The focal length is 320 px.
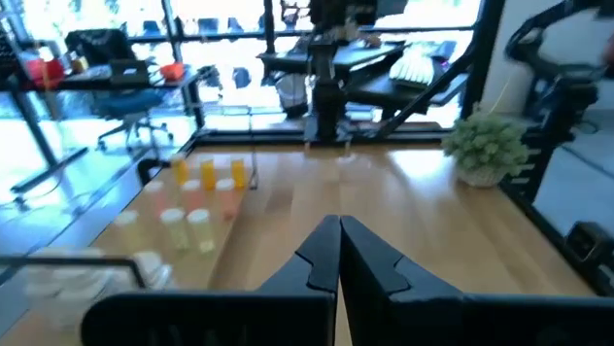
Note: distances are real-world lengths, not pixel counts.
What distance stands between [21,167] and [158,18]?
1.61 m

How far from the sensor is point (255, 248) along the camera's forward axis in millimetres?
517

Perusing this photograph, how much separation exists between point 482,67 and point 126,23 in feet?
9.81

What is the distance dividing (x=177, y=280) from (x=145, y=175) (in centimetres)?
44.6

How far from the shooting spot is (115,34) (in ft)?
7.92

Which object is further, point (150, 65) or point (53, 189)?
point (53, 189)

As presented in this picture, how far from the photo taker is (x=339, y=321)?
39.1cm

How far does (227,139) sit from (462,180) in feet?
1.97

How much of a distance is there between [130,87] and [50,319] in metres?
1.71

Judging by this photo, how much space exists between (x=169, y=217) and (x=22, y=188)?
244.9 cm

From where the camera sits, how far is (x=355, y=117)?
100.6 cm

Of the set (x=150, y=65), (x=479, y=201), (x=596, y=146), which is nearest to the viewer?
(x=479, y=201)

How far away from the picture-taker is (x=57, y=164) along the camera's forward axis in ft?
7.89

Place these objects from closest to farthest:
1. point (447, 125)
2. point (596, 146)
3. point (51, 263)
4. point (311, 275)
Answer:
1. point (311, 275)
2. point (51, 263)
3. point (447, 125)
4. point (596, 146)

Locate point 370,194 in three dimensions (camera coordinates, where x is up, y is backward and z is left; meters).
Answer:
(-0.045, -0.643, -0.130)

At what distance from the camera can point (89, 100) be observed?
255.2 centimetres

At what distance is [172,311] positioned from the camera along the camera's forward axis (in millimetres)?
35

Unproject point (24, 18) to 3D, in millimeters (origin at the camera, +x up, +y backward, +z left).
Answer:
(1223, -2517, 2243)

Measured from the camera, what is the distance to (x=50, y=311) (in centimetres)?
33.7

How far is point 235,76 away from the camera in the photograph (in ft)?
9.84

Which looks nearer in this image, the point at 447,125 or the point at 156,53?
the point at 447,125

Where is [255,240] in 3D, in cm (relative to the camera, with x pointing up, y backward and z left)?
(-11.5, -53.4, 8.7)
